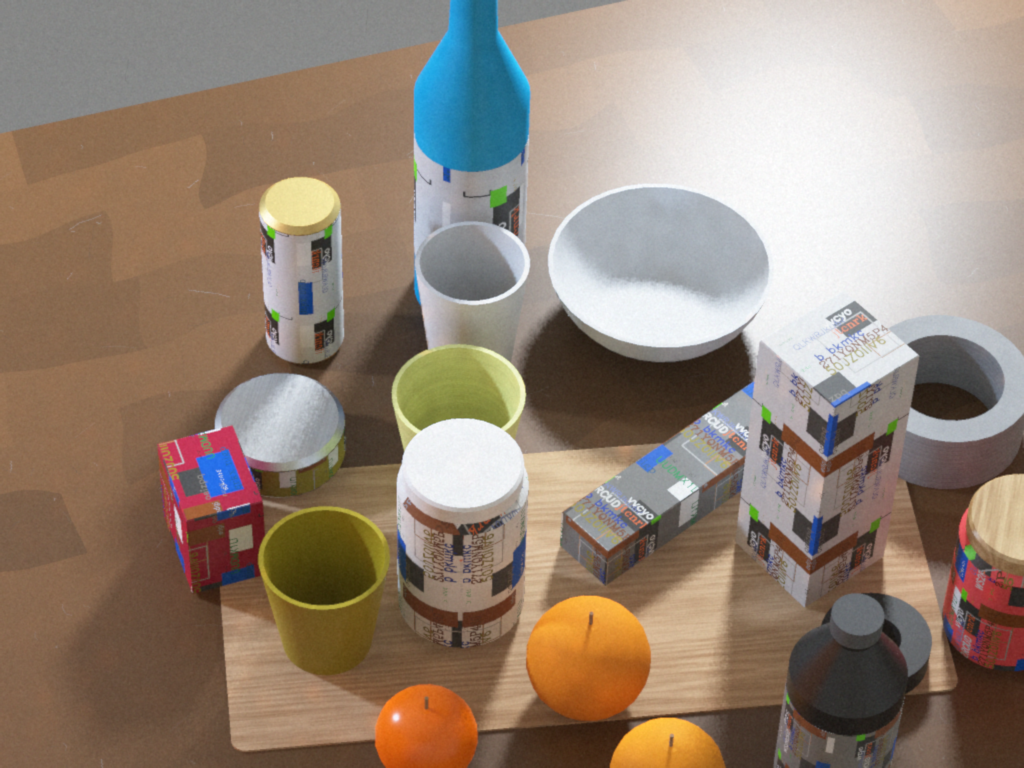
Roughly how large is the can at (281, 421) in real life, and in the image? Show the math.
Actual span: about 8.7 cm
Edge pixels: (252, 379), (323, 483)
Span in pixels = sqrt((323 - 252)^2 + (483 - 379)^2) = 126 px
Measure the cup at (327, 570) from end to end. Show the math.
Actual span: about 10.3 cm
Edge pixels: (309, 508), (356, 665)
Span in pixels = sqrt((356 - 309)^2 + (665 - 508)^2) = 164 px
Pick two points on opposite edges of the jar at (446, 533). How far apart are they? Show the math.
Actual span: about 7.9 cm
Edge pixels: (397, 533), (526, 533)
Span in pixels = 526 - 397 = 129 px
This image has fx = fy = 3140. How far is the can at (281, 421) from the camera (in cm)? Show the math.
Depth = focal length * actual span / span in pixels = 3140 * 8.7 / 126 = 216.8 cm
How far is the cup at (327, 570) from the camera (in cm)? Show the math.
Depth = focal length * actual span / span in pixels = 3140 * 10.3 / 164 = 197.2 cm
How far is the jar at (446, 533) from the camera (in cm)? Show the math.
Depth = focal length * actual span / span in pixels = 3140 * 7.9 / 129 = 192.3 cm
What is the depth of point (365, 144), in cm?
228.1
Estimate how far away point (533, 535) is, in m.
2.041
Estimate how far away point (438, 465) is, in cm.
189.8
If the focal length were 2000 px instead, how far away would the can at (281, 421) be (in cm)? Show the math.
Depth = focal length * actual span / span in pixels = 2000 * 8.7 / 126 = 138.1 cm
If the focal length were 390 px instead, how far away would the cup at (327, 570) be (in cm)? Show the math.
Depth = focal length * actual span / span in pixels = 390 * 10.3 / 164 = 24.5 cm
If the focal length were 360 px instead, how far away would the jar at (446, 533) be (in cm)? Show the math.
Depth = focal length * actual span / span in pixels = 360 * 7.9 / 129 = 22.0 cm
